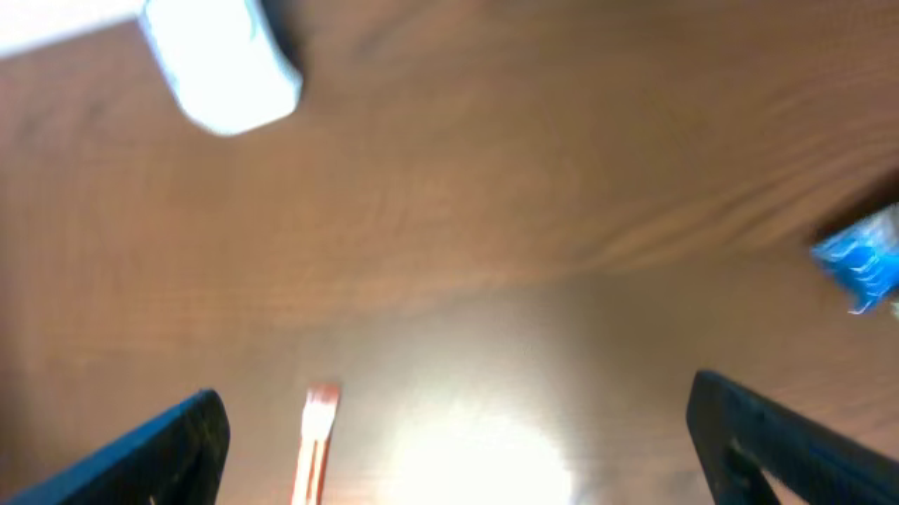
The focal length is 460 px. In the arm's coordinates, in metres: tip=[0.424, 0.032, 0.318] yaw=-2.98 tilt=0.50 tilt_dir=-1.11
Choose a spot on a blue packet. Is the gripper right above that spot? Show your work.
Blue packet: at (857, 254)
Going straight down, the gripper lands at: (504, 306)
Gap right in the picture ≈ 0.273 m
Gap up in the picture ≈ 0.046 m
Picture right, in the arm's axes = (cos(yaw), sin(yaw)) = (cos(-2.98), sin(-2.98)) = (-0.987, -0.161)
Picture up, in the arm's axes = (-sin(yaw), cos(yaw)) = (0.161, -0.987)
Move = gap right × picture right + gap up × picture up = 0.273 × (-0.987, -0.161) + 0.046 × (0.161, -0.987) = (-0.262, -0.089) m
New position = tip + move = (0.424, 0.032) + (-0.262, -0.089) = (0.162, -0.057) m
Length of the move = √((-0.262)² + (-0.089)²) = 0.277 m
Lined up (within 0.02 m)? 0.277 ≥ 0.02, so no
